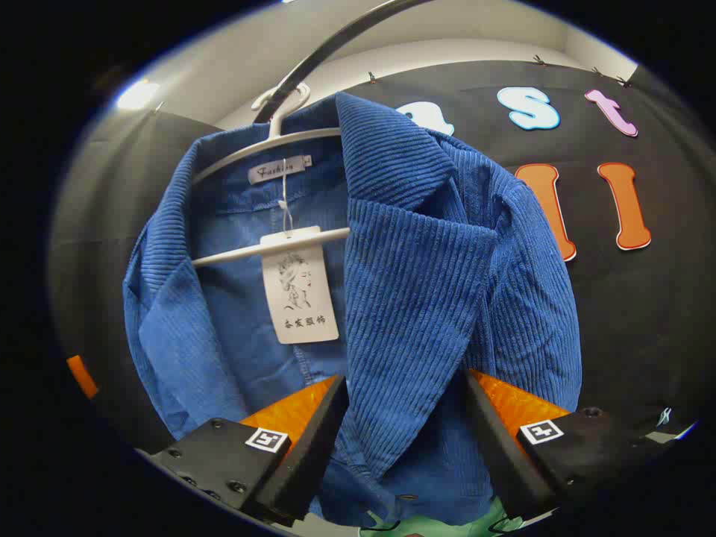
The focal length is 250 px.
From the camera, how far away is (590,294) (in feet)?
1.334

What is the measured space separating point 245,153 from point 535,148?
0.734 meters

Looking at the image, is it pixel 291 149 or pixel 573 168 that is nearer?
pixel 291 149

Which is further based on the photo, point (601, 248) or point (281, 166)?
point (601, 248)

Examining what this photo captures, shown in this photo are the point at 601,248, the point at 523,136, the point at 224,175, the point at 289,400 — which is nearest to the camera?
the point at 289,400

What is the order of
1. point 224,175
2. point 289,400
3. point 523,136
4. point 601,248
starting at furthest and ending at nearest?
point 523,136 > point 601,248 > point 224,175 > point 289,400

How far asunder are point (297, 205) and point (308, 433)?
183 millimetres

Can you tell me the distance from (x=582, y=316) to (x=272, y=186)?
2.447 feet

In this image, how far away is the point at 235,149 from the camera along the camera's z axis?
6.89 inches

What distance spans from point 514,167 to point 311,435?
75.3 centimetres

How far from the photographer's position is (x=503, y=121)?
0.508 meters

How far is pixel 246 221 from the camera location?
0.196 m

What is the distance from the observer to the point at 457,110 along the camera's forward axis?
586 millimetres

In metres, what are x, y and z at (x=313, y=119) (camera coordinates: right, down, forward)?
(-0.048, -0.155, 0.179)

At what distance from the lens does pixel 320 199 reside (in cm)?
19.4

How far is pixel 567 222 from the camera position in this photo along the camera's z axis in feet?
1.451

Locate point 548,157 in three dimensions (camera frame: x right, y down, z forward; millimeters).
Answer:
(526, -376, 451)

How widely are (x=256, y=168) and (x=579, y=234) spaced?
28.13 inches

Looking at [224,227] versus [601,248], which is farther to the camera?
[601,248]

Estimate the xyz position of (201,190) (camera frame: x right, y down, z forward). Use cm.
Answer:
(-15.3, -8.3, 18.0)

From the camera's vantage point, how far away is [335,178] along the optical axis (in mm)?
195

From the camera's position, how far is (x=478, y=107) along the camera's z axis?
0.545 meters

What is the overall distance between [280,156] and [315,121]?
50mm
